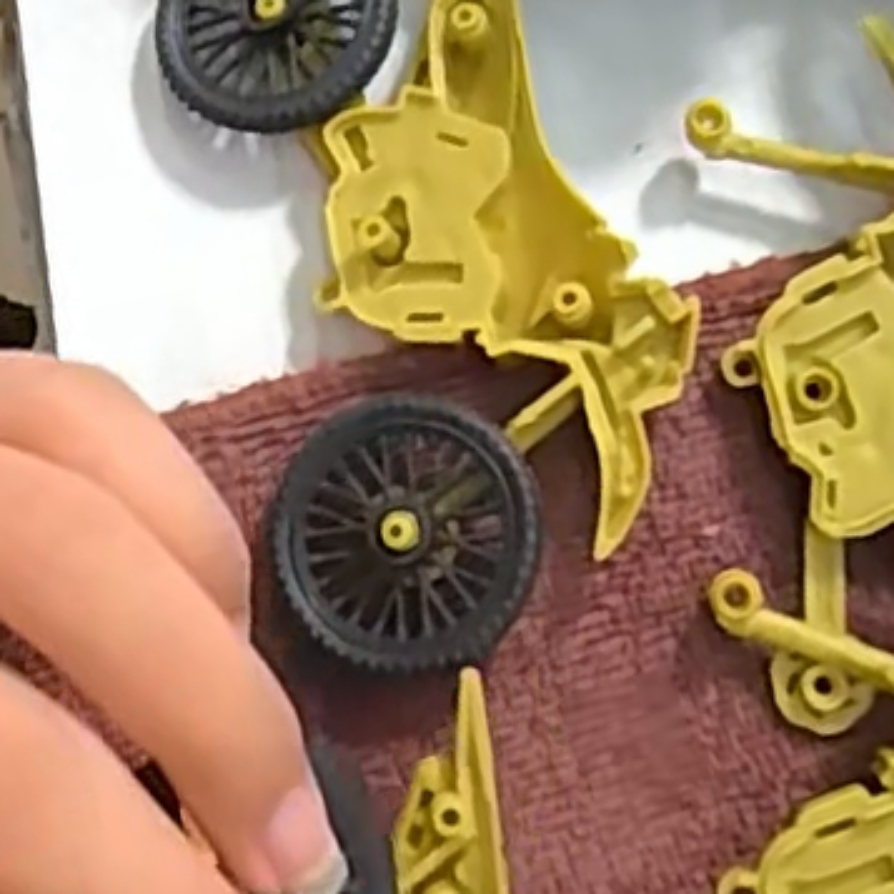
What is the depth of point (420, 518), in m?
0.192
